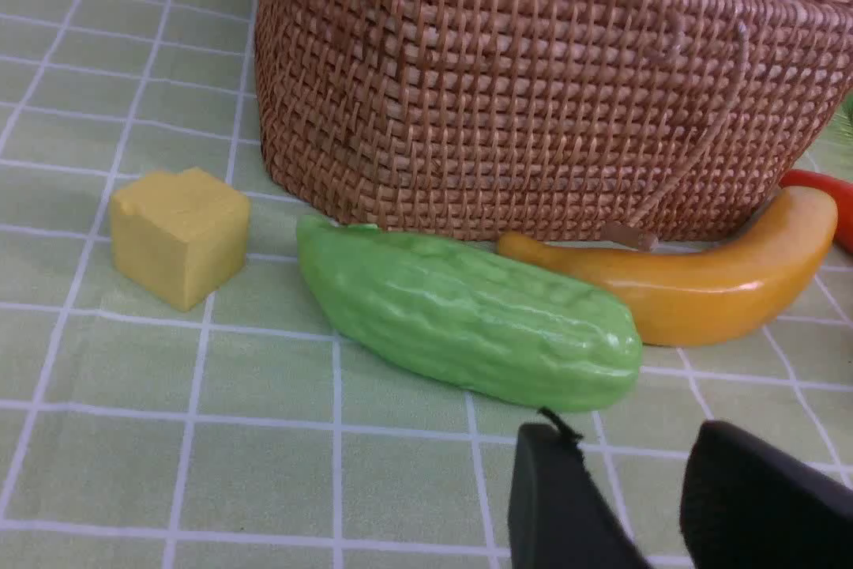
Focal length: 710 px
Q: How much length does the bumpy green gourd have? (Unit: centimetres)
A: 12.3
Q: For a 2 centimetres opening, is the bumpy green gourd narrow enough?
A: No
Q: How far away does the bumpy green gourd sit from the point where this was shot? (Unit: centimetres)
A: 23.2
